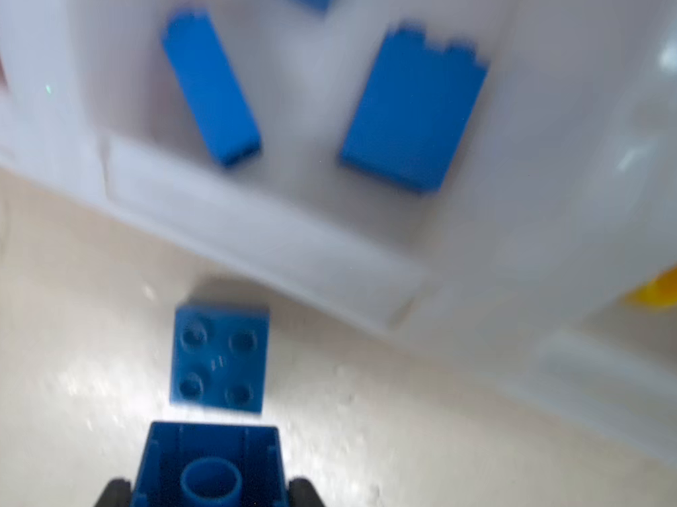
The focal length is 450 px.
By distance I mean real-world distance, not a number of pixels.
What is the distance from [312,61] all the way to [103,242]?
0.321 ft

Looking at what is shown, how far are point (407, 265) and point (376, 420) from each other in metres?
0.073

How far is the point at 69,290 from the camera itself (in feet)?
0.515

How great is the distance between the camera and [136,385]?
163mm

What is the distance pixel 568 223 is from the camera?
9.5 centimetres

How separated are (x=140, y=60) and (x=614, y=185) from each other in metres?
0.115

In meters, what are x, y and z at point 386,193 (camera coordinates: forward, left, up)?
(0.166, -0.014, 0.019)

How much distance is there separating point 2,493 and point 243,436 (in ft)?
0.431

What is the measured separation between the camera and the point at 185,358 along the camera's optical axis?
0.144 m

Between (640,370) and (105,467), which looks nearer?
(640,370)

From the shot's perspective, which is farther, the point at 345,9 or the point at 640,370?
the point at 345,9

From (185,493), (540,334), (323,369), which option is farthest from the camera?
(323,369)

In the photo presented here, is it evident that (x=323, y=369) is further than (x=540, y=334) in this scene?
Yes

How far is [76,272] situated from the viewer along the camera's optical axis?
0.515ft

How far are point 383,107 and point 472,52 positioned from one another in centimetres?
3.0

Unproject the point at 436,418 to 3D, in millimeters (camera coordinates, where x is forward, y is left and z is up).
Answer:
(177, -32, -55)

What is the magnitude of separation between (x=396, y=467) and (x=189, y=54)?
0.492ft

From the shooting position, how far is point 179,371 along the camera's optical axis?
144mm

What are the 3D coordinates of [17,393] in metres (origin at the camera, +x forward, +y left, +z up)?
(0.156, 0.128, -0.054)

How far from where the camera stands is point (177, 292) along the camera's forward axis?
162 millimetres

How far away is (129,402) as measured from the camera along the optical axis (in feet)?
0.533

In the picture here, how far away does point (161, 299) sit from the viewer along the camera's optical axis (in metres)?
0.162

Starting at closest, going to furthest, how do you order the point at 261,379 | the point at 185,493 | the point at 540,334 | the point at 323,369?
the point at 185,493
the point at 540,334
the point at 261,379
the point at 323,369
